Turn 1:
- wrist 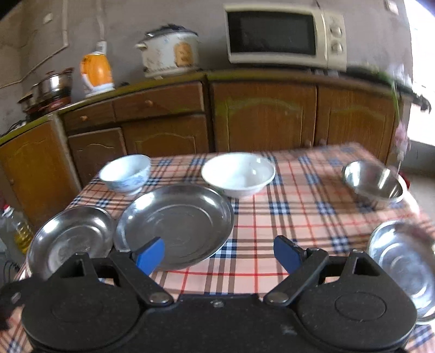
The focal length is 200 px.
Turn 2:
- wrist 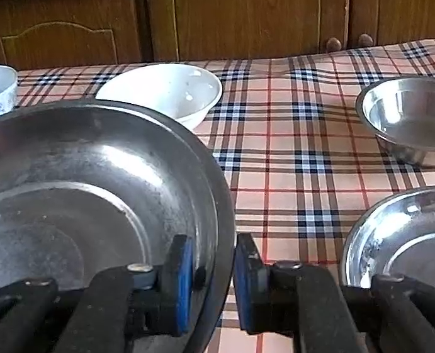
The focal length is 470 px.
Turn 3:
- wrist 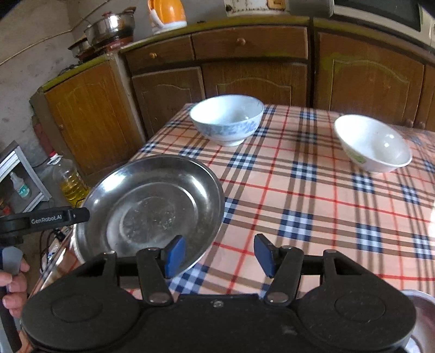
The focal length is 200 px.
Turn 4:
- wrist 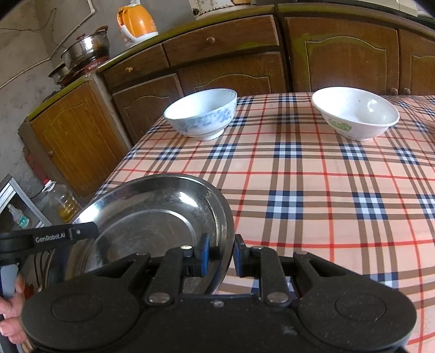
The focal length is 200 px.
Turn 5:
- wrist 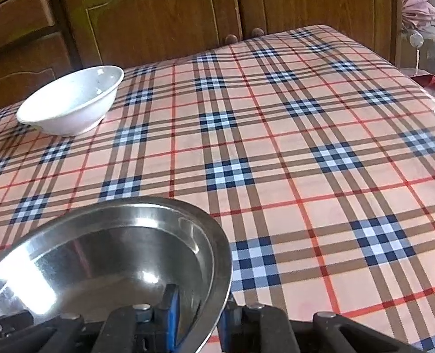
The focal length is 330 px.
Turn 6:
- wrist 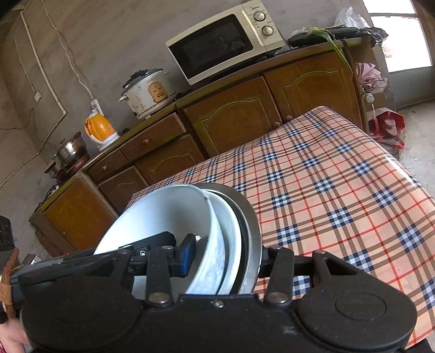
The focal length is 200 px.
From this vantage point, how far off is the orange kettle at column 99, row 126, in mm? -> From the lens, the orange kettle at column 99, row 126 is about 1066 millimetres away.
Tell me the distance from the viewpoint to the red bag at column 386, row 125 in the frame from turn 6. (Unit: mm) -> The red bag at column 386, row 125 in the frame from turn 6 is at a depth of 813 millimetres.
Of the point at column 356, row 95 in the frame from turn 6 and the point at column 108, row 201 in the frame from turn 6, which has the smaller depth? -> Between the point at column 356, row 95 in the frame from turn 6 and the point at column 108, row 201 in the frame from turn 6, the one closer to the camera is the point at column 356, row 95 in the frame from turn 6.
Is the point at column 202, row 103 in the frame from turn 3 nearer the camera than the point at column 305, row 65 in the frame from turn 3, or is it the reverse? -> Between the point at column 202, row 103 in the frame from turn 3 and the point at column 305, row 65 in the frame from turn 3, the lens is nearest to the point at column 202, row 103 in the frame from turn 3.
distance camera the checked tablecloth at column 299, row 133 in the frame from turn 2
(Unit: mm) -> The camera is separated from the checked tablecloth at column 299, row 133 in the frame from turn 2 by 565 millimetres.
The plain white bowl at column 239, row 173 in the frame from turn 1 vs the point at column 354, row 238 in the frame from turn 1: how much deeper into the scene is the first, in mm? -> Behind the point at column 354, row 238 in the frame from turn 1, at a greater camera distance, sits the plain white bowl at column 239, row 173 in the frame from turn 1, by 174 millimetres.
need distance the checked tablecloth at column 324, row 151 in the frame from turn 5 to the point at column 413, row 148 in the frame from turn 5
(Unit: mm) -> Straight-line distance, the checked tablecloth at column 324, row 151 in the frame from turn 5 to the point at column 413, row 148 in the frame from turn 5: 94 millimetres.
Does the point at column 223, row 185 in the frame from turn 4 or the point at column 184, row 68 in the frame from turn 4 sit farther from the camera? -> Of the point at column 223, row 185 in the frame from turn 4 and the point at column 184, row 68 in the frame from turn 4, the camera is farther from the point at column 184, row 68 in the frame from turn 4.
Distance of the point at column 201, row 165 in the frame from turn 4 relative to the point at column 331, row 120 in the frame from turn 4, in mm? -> A straight line from the point at column 331, row 120 in the frame from turn 4 to the point at column 201, row 165 in the frame from turn 4 would be 205 millimetres long.
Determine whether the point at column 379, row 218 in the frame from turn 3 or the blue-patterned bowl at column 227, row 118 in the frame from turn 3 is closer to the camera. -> In the comparison between the point at column 379, row 218 in the frame from turn 3 and the blue-patterned bowl at column 227, row 118 in the frame from turn 3, the closer to the camera is the point at column 379, row 218 in the frame from turn 3.
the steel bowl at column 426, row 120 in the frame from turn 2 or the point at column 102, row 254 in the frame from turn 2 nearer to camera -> The steel bowl at column 426, row 120 in the frame from turn 2 and the point at column 102, row 254 in the frame from turn 2 differ in depth, and the closer of them is the point at column 102, row 254 in the frame from turn 2.
